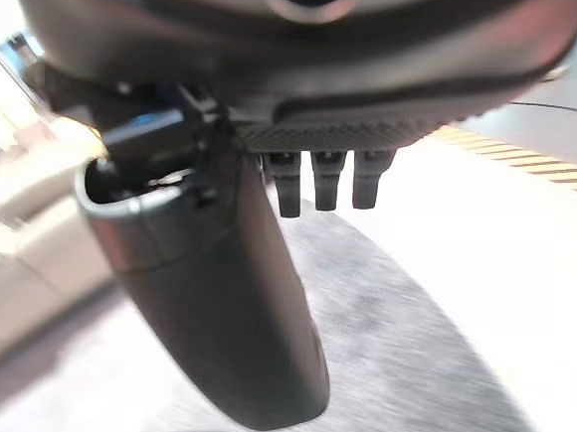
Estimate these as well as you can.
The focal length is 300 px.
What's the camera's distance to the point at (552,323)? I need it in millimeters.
About 344 millimeters.
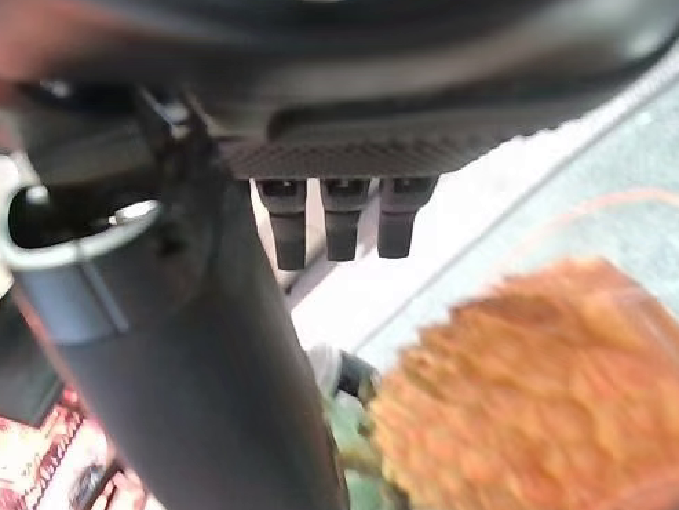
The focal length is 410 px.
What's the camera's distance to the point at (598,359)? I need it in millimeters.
About 106 millimeters.
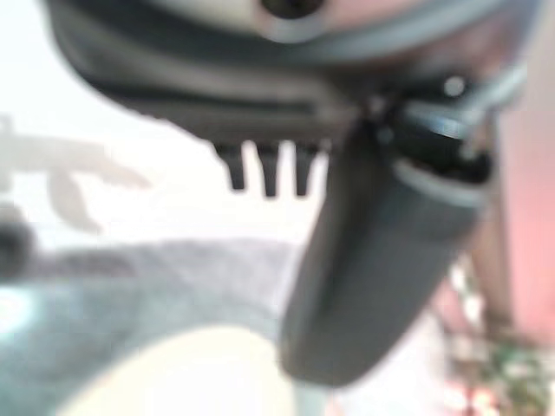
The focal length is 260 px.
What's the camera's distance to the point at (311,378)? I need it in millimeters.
About 78 millimeters.
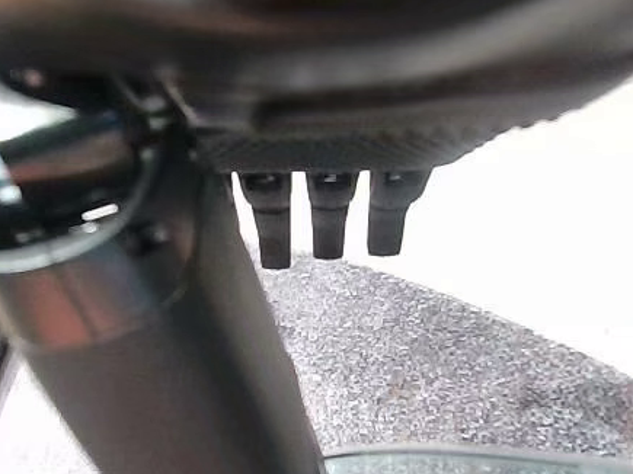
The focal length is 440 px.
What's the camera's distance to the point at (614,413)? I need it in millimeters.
About 408 millimeters.
